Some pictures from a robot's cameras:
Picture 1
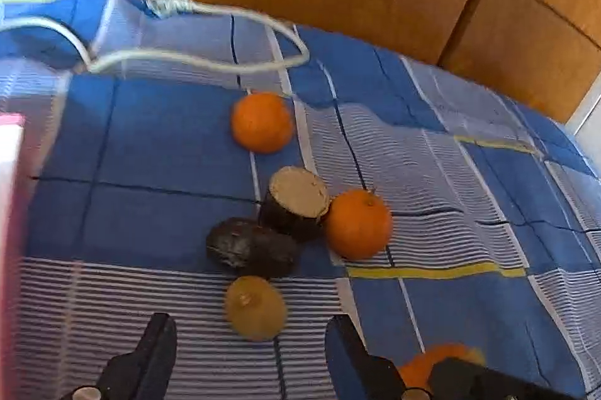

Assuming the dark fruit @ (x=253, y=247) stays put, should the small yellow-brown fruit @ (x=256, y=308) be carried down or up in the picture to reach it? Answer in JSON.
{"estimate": "up"}
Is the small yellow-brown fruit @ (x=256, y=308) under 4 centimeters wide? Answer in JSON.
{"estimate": true}
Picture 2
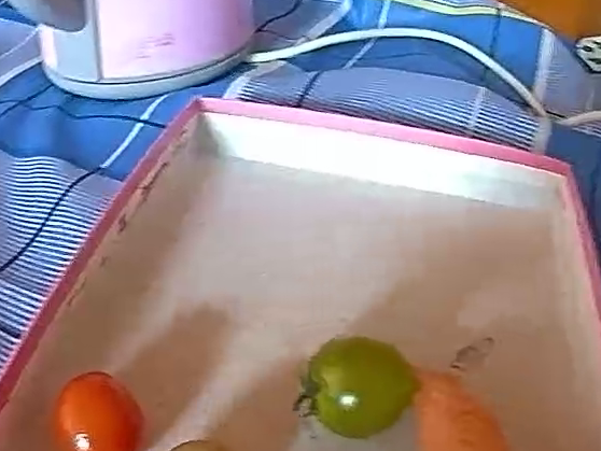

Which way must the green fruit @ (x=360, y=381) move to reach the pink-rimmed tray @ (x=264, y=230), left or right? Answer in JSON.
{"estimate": "left"}
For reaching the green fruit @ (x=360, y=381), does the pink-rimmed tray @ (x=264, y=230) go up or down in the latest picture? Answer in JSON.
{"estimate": "down"}
